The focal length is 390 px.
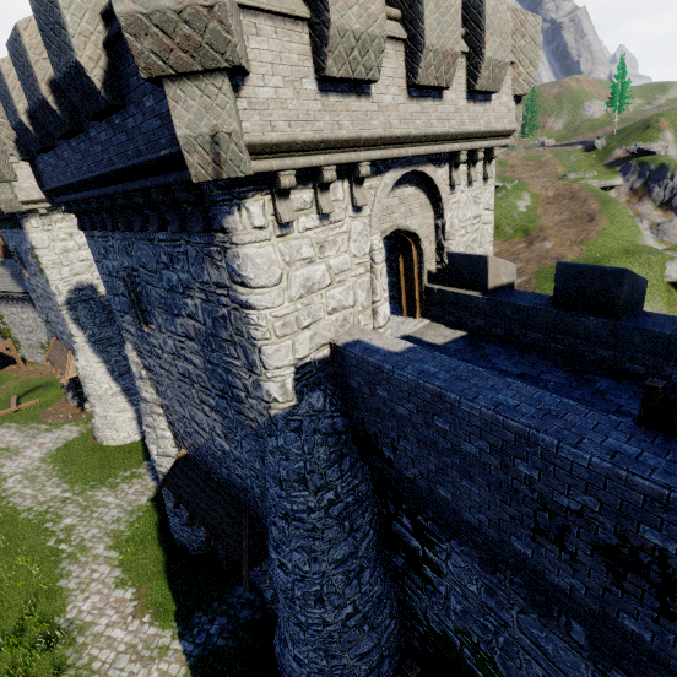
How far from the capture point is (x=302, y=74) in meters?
6.43

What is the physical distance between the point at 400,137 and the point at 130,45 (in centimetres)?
511

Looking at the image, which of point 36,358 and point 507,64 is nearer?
point 507,64

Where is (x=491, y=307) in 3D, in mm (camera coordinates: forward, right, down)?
(9631, 3809, -761)

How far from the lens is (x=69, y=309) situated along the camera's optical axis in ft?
73.2

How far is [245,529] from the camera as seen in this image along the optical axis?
1121cm

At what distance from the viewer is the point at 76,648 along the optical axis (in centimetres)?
1368

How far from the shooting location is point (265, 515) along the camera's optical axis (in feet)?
36.4

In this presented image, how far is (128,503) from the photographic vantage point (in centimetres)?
1996

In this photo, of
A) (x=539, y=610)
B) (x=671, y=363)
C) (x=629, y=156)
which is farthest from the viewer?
(x=629, y=156)

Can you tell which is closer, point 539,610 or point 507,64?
point 539,610

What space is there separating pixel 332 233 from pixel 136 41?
4.22 m

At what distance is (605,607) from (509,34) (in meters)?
12.0

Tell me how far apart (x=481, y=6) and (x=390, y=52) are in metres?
3.15

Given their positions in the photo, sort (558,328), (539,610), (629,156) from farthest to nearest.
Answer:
(629,156)
(558,328)
(539,610)

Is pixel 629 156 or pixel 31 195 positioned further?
pixel 629 156

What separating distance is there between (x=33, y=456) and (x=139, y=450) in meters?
7.02

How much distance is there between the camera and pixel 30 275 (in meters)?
25.3

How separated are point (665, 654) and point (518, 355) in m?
5.61

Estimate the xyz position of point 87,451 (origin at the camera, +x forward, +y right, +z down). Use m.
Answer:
(24.69, -15.41, 7.04)

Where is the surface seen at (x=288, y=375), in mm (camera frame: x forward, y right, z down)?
(8056, -1003, 779)

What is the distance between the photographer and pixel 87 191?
33.7 feet

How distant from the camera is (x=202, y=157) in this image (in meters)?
5.88
